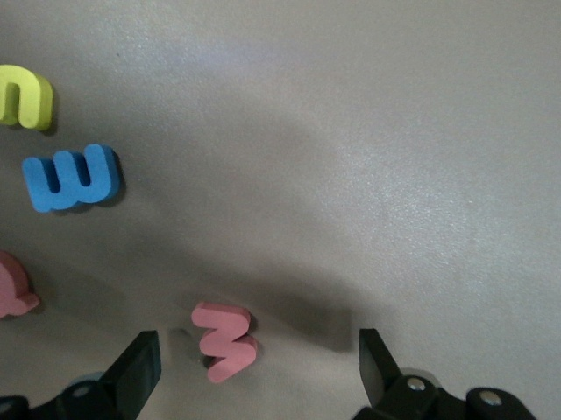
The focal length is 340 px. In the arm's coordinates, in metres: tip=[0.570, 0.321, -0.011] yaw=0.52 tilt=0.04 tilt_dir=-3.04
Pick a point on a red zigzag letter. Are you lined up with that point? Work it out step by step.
Red zigzag letter: at (225, 339)
Going straight down, the gripper lands at: (260, 334)
Offset right in the image ≈ -0.014 m
Offset up in the image ≈ 0.004 m
Image right, in the arm's axes = (cos(yaw), sin(yaw)) = (cos(0.52), sin(0.52)) = (0.868, 0.497)
Image up, in the arm's axes = (-sin(yaw), cos(yaw)) = (-0.497, 0.868)
Move = offset right · image right + offset up · image up = -0.014 · (0.868, 0.497) + 0.004 · (-0.497, 0.868) = (-0.014, -0.003) m
Goal = tip + move = (0.570, 0.321) + (-0.014, -0.003) = (0.556, 0.318) m
Distance to move = √((-0.014)² + (-0.003)²) = 0.014 m
Lined up (within 0.02 m)? 0.014 < 0.02, so yes
